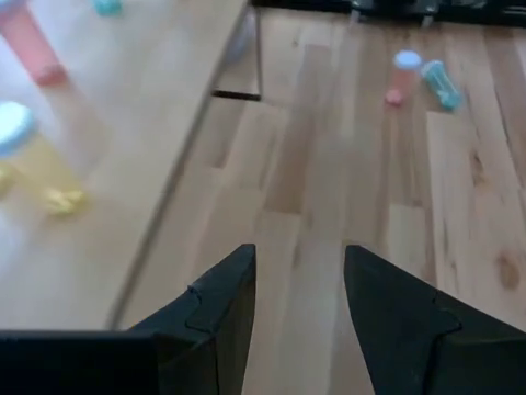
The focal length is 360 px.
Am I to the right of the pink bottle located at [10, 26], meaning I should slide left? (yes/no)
yes
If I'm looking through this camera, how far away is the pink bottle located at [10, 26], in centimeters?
approx. 22.1 cm
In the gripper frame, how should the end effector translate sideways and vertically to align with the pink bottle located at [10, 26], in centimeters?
left: 17.6 cm, up: 8.2 cm
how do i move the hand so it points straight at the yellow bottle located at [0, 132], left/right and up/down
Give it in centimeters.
left: 12.4 cm, up: 3.2 cm
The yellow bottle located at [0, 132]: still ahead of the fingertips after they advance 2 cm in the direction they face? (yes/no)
yes
